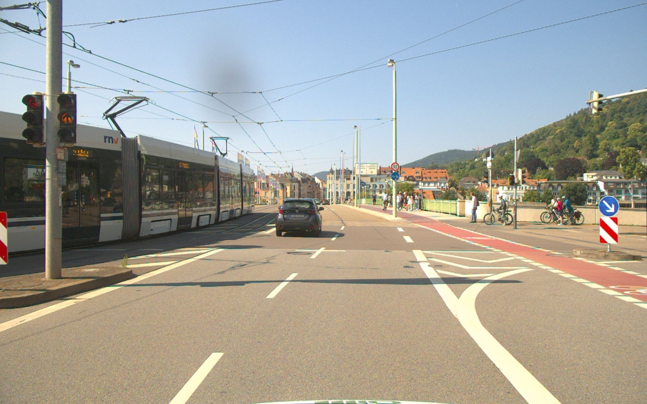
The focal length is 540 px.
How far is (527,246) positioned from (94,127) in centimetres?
1438

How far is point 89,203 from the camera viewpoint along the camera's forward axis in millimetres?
16466

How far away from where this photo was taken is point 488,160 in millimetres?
32776

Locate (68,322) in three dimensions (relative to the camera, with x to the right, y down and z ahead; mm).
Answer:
(-3165, 1439, 6628)

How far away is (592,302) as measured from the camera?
8.36m

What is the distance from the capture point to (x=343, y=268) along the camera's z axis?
11.9m

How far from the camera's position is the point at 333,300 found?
832 cm

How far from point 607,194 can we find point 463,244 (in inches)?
191

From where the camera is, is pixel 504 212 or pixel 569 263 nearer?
pixel 569 263

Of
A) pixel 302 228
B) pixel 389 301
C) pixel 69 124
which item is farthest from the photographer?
pixel 302 228

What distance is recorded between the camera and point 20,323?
6.66 m

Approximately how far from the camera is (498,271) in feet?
39.0

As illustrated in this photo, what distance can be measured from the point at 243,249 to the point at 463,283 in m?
7.60

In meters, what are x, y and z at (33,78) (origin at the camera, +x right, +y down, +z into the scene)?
(-4.48, -1.73, 8.25)

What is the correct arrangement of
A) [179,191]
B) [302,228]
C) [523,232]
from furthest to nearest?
[523,232] → [179,191] → [302,228]

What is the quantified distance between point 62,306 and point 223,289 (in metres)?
2.43

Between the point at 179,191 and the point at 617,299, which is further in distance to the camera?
the point at 179,191

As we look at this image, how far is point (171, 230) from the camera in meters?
21.5

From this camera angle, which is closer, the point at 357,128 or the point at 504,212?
the point at 504,212

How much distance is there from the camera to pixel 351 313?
287 inches

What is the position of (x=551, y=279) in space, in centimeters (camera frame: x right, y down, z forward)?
(434, 151, 1060)

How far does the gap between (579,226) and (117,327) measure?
30014mm

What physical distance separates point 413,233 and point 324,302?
16875 mm
